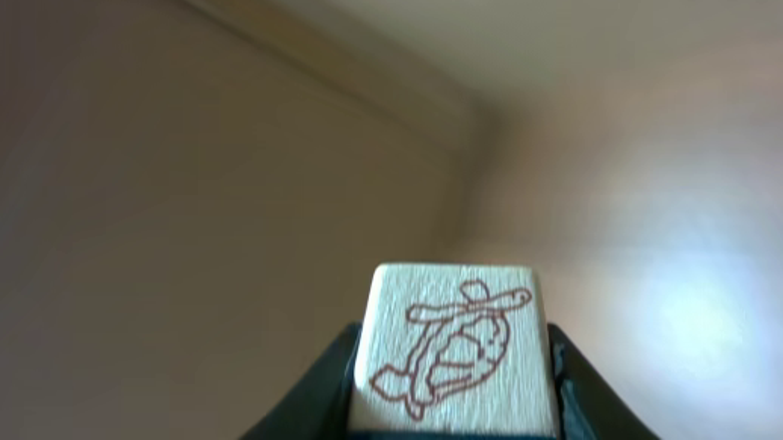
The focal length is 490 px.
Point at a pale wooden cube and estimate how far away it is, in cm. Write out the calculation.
Location: (454, 378)
Endpoints: (359, 351), (547, 351)
Apparent size = 547 - 359 = 188 px
True size ≈ 2.9 cm
Depth = focal length * true size / apparent size = 490 * 2.9 / 188 = 7.6 cm
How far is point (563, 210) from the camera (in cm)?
65.6
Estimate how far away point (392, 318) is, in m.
0.080
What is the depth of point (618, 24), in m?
0.594
